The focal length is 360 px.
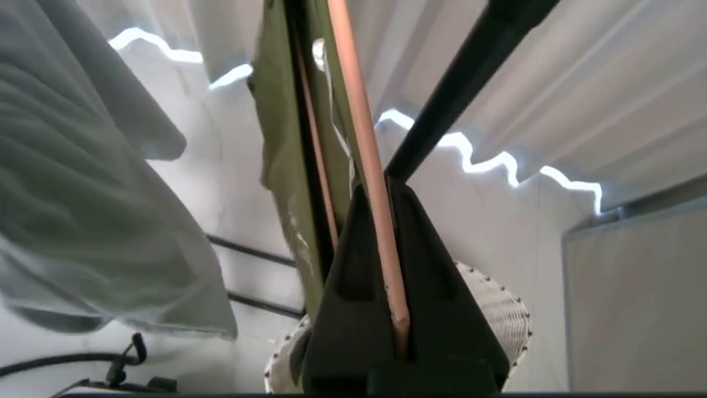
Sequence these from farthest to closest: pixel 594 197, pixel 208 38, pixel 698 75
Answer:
pixel 594 197 → pixel 208 38 → pixel 698 75

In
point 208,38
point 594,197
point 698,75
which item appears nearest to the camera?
point 698,75

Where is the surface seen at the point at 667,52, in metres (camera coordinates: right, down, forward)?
(0.773, -0.355, 0.860)

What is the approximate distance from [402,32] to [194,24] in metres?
0.634

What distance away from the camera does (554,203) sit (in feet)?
4.868

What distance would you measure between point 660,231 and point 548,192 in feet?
1.486

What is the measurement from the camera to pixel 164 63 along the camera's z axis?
1.311m

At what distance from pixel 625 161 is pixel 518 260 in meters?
0.514

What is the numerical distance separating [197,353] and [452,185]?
3.429 feet

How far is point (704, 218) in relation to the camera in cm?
97.8

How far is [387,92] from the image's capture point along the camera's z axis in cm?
117.9

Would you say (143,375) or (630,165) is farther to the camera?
(630,165)

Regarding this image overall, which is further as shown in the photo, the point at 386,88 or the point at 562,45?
the point at 386,88

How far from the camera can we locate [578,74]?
97.6 cm

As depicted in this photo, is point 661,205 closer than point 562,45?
No

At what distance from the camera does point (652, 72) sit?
3.000 ft

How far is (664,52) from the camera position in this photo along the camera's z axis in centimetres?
86.1

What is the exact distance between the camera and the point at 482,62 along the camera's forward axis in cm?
15.3

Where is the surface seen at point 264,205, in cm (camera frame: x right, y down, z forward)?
(-28.8, 2.3, 118.5)

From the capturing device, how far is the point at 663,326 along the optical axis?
979 mm

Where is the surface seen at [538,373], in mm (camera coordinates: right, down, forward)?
(633, 592, 1190)

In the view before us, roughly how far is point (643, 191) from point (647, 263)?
326 mm

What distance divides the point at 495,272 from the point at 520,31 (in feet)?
4.210
